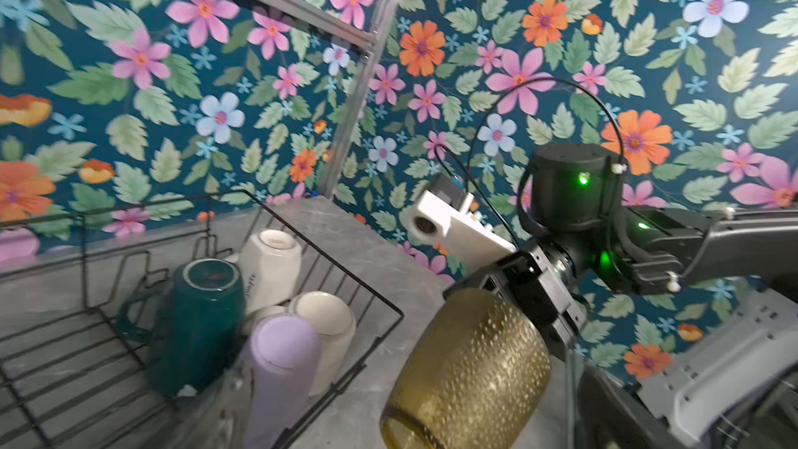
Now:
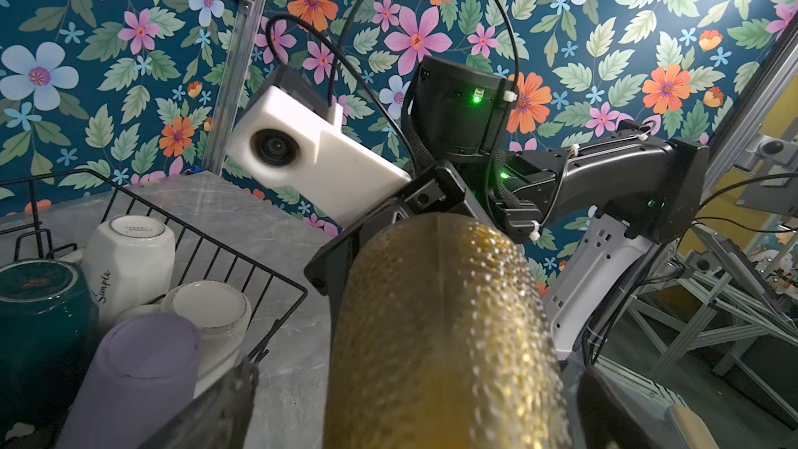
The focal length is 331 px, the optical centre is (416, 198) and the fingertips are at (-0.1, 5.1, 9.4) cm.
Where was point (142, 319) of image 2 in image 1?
[280, 317]
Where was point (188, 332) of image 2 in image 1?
[313, 334]
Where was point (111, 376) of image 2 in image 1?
[259, 360]
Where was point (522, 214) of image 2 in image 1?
[655, 267]
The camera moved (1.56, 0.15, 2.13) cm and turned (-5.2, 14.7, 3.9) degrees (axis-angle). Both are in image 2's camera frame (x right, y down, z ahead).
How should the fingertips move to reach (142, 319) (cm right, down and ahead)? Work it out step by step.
Same point in image 1: (280, 317)
Lens distortion: small
With the camera's turn undone = (280, 317) rotated by (5.2, -14.7, -3.9) degrees = (182, 312)
Shift in x = 182 - 142 = 40 px
Pixels from centre = 182 - 416 = -234 px
Depth = (focal length * move right - pixels from centre * move ahead) / shift = (331 * 1.56 - (-234) * 2.13) / 40 = (516.36 - (-498.42)) / 40 = 1014.78 / 40 = 25.4 cm
Right of the camera: about -21.1 cm
Down from the camera: about 8.7 cm
Offset = (right, down, depth) - fingertips = (-21.1, 8.7, 25.4) - (-0.1, 5.1, 9.4) = (-21.0, 3.6, 16.0) cm
Between the fingers? no
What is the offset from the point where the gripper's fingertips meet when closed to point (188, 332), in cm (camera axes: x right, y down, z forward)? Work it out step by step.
Same point in image 1: (313, 334)
Lens distortion: small
With the camera's turn undone = (313, 334) rotated by (5.2, -14.7, -3.9) degrees = (225, 324)
Shift in x = 225 - 188 = 37 px
Pixels from centre = 225 - 416 = -191 px
Depth = (focal length * move right - pixels from centre * move ahead) / shift = (331 * 1.56 - (-191) * 2.13) / 37 = (516.36 - (-406.83)) / 37 = 923.19 / 37 = 25.0 cm
Right of the camera: about -17.2 cm
Down from the camera: about 9.4 cm
Offset = (right, down, depth) - fingertips = (-17.2, 9.4, 25.0) - (-0.1, 5.1, 9.4) = (-17.1, 4.3, 15.6) cm
Between the fingers? no
